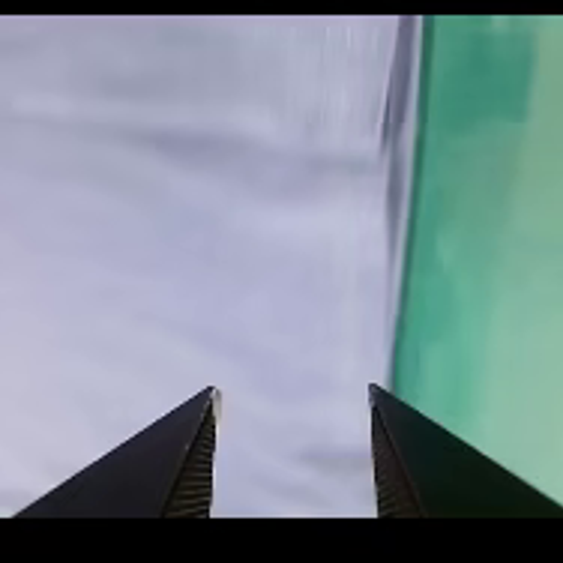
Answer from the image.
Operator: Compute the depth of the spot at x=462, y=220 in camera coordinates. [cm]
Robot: 27.4
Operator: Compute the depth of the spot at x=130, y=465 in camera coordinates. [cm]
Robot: 11.8
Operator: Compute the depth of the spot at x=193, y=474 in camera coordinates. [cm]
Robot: 13.3
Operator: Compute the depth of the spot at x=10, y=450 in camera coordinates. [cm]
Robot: 35.9
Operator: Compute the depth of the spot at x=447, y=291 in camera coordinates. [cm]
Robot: 29.0
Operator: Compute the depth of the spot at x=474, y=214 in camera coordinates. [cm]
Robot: 27.3
